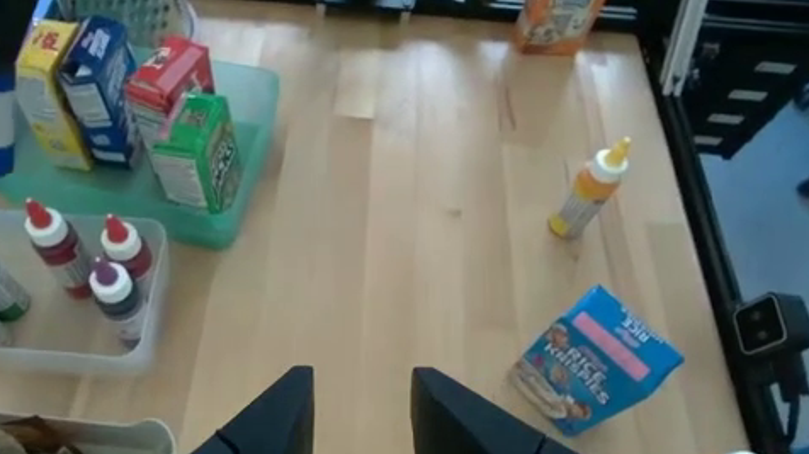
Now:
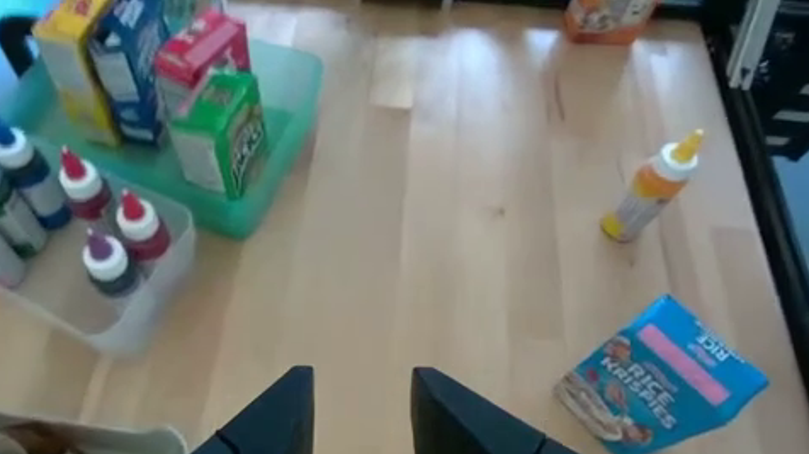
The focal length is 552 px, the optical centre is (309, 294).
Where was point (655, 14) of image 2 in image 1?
[594, 28]
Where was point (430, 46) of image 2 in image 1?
[390, 58]
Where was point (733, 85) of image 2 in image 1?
[665, 92]
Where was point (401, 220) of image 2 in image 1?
[366, 223]
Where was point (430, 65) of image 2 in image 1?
[391, 76]
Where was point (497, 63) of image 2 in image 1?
[453, 73]
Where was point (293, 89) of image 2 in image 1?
[256, 103]
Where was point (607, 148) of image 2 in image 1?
[553, 152]
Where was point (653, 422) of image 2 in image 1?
[590, 399]
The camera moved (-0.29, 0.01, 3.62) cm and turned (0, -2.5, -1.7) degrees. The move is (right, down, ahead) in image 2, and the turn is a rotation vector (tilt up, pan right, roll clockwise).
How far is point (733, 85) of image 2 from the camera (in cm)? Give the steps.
In image 1: (665, 92)
Lens distortion: small
With the camera's turn undone = (665, 92) rotated by (0, 2.5, 1.7) degrees = (706, 97)
Shift in x = 706 - 733 = -27 px
Pixels from centre = 706 - 309 = 397 px
Depth = (focal length × move right - pixels from centre × move ahead) / shift = (552 × (-0.29) - 397 × 3.62) / (-27) = (-160.08 - 1437.14) / (-27) = -1597.22 / (-27) = 59.2 cm
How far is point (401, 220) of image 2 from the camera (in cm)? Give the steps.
In image 1: (366, 223)
Lens distortion: small
With the camera's turn undone = (366, 223) rotated by (0, 2.5, 1.7) degrees = (393, 225)
Shift in x = 393 - 401 = -8 px, too small to triangulate
Depth by eye ≈ 50.9 cm
